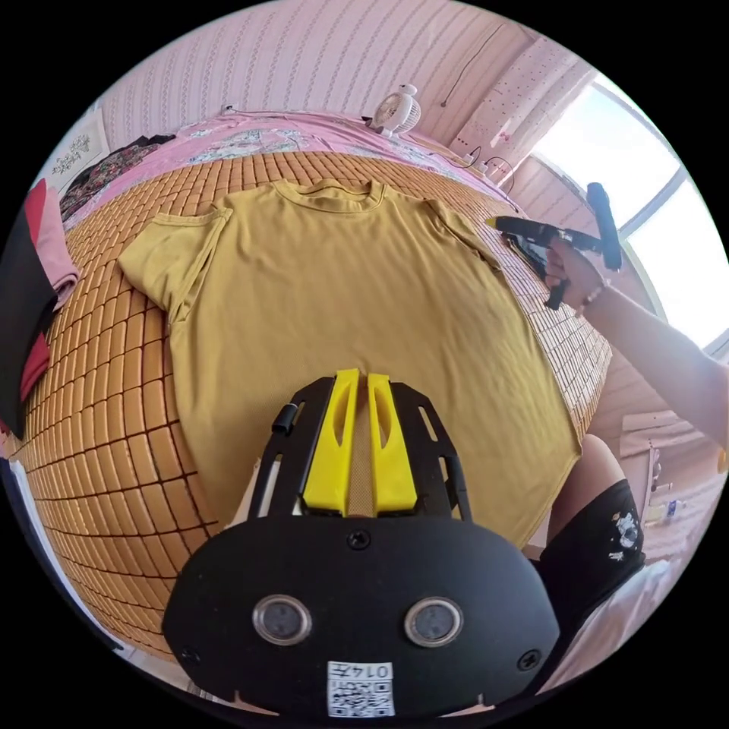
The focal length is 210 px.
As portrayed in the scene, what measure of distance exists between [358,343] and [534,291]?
411 millimetres

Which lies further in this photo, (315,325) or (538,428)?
(538,428)

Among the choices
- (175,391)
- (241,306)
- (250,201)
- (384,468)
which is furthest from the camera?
(250,201)

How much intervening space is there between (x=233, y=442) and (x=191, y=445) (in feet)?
0.105

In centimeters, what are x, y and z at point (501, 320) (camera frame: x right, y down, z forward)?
(18.5, -7.2, 25.5)

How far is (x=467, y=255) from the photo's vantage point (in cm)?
29.0

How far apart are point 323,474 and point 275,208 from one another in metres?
0.298

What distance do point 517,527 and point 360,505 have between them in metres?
0.192

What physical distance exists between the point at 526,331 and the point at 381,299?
23.7 cm

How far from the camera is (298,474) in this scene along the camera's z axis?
0.066 meters

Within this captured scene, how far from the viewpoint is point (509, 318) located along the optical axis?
262 mm

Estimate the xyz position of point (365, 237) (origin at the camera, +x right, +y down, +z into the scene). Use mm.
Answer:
(-1, -167, 234)

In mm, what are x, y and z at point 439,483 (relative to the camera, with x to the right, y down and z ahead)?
(25, 38, 65)

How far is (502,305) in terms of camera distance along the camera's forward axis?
268 mm

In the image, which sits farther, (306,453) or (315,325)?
(315,325)

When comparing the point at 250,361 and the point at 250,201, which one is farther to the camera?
the point at 250,201

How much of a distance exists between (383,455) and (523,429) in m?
0.223

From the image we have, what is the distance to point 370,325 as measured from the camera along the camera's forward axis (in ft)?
0.615

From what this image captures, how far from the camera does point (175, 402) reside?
0.115 metres

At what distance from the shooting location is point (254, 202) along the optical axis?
0.667 feet

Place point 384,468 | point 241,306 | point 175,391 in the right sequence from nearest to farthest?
point 384,468, point 175,391, point 241,306

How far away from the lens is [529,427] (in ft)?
0.691

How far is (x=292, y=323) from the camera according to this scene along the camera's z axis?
16.5cm
